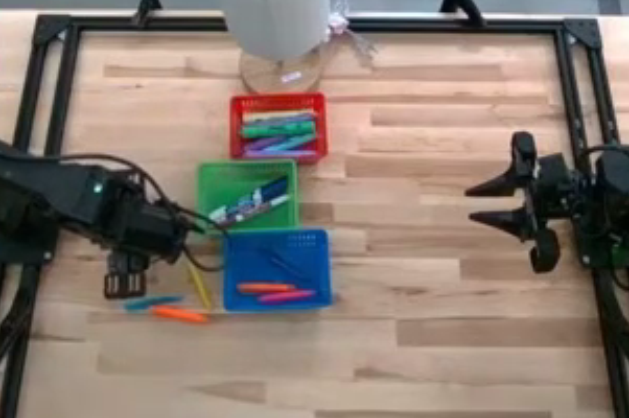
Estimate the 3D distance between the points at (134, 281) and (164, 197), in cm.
11.8
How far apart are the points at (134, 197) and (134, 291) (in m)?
0.158
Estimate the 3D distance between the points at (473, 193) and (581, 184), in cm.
13.8
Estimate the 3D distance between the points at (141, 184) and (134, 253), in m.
0.096
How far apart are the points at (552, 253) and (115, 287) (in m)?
0.566
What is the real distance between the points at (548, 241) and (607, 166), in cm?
11.6
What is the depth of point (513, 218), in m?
0.861
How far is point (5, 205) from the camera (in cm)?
88.5
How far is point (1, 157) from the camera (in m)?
0.709
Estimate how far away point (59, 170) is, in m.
0.741
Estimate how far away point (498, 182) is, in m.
0.894
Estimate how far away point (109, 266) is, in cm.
93.5
